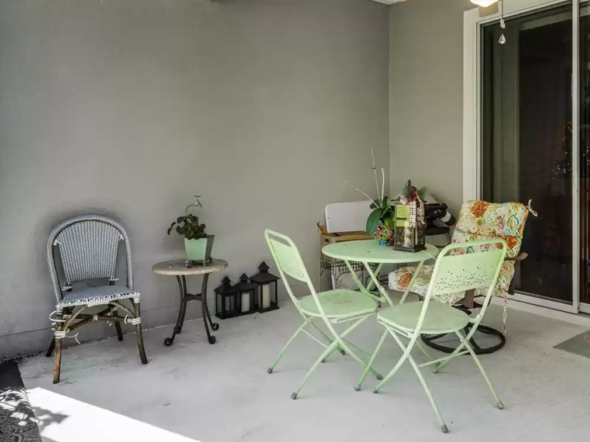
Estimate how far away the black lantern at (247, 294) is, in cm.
436.3
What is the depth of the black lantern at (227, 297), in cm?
427.3
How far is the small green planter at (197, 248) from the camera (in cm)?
381.2
